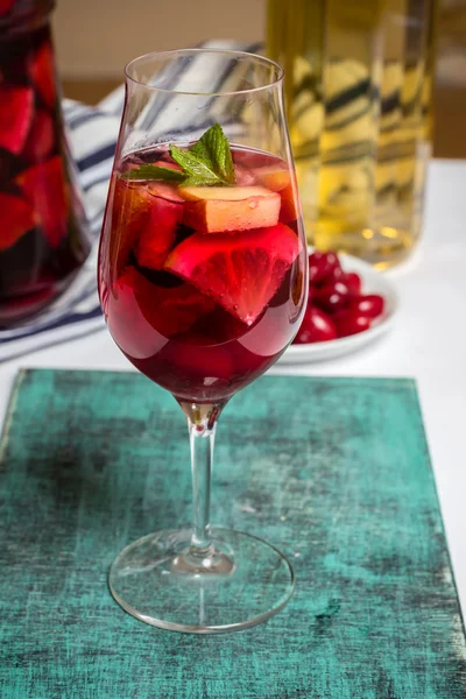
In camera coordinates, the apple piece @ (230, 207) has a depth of 60.5 cm.
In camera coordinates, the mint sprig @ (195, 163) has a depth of 61.6 cm.
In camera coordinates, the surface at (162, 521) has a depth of 73.8 cm.
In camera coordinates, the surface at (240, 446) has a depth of 79.4 cm.
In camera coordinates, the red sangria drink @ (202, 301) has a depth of 61.9 cm.
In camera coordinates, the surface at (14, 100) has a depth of 81.3 cm.
